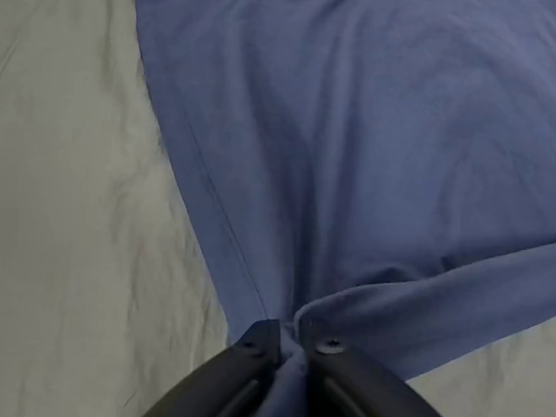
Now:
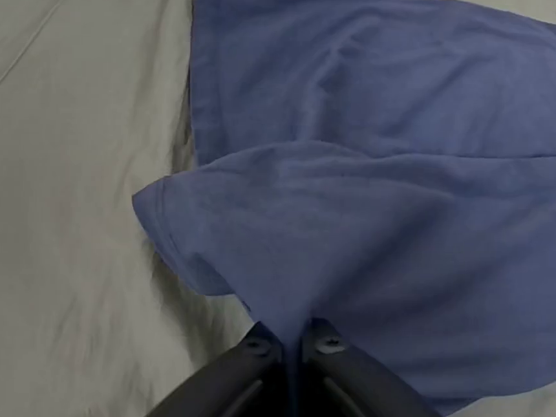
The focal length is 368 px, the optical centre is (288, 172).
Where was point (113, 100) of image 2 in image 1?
[79, 96]
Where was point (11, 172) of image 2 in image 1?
[0, 169]
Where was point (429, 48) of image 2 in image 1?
[342, 3]
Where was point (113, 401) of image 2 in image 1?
[109, 332]
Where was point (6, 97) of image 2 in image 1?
out of view
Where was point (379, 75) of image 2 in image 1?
[300, 30]
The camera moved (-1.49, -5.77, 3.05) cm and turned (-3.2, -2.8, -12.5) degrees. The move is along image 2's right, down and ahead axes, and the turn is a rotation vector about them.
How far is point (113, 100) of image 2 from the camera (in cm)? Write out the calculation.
Match in image 1: (79, 96)
Lens distortion: too large to triangulate
Depth ≈ 22.7 cm
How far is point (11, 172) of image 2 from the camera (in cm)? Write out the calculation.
Match in image 1: (0, 169)
Lens distortion: too large to triangulate
Depth ≈ 19.2 cm
